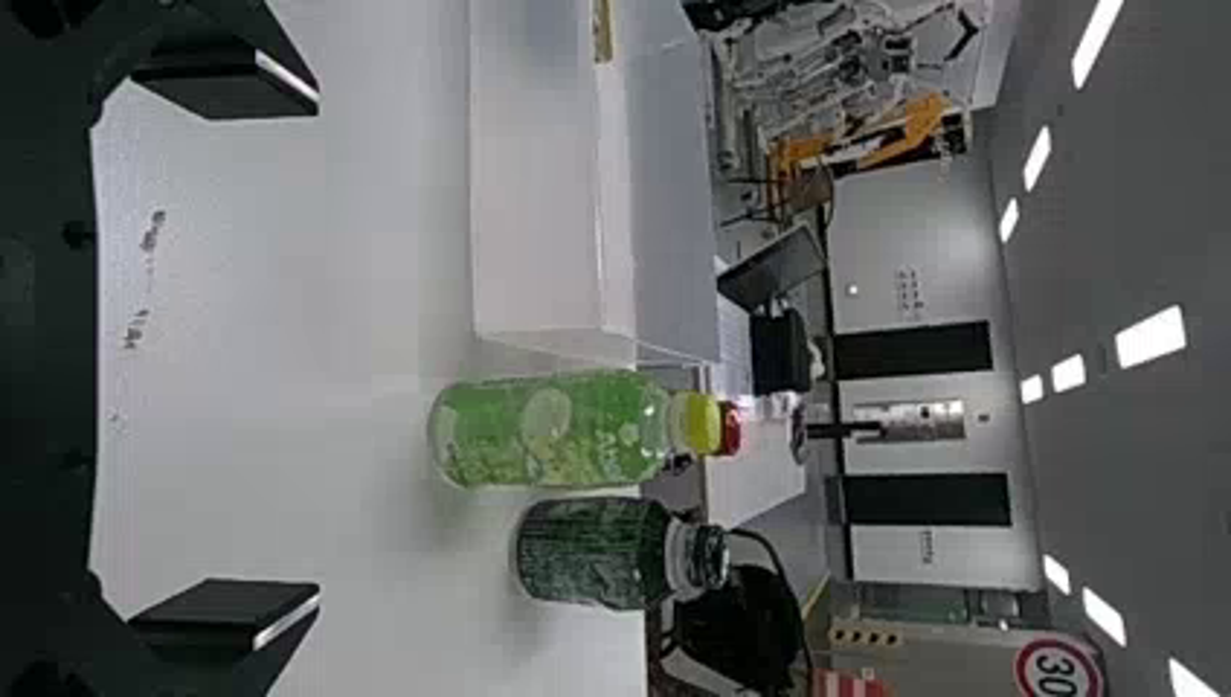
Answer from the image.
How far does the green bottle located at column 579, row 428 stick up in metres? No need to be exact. ~0.15 metres.
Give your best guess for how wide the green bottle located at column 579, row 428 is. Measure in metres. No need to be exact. ~0.06 metres.
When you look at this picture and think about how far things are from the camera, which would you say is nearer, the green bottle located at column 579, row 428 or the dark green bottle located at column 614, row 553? The green bottle.
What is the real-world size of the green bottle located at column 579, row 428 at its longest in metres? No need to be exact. ~0.16 metres.
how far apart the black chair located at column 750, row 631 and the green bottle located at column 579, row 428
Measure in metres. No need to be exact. ~1.48 metres.
